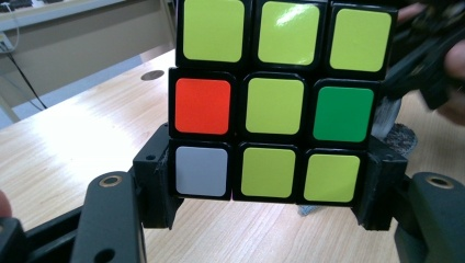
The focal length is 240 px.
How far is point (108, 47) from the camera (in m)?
1.49
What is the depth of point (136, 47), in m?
1.63
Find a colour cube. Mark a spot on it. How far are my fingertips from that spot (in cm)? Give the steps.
Where the fingertips would meet: at (253, 145), depth ≈ 11.2 cm
Colour cube: at (278, 73), depth ≈ 7.1 cm
Forward = object depth − fingertip depth = 7.1 − 11.2 = -4.1 cm
Right of the fingertips ≈ 0.3 cm
Down from the fingertips ≈ -2.4 cm
Straight-line distance = √(forward² + right² + down²) = √((-4.1)² + 0.3² + (-2.4)²) = 4.8 cm
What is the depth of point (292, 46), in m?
0.07
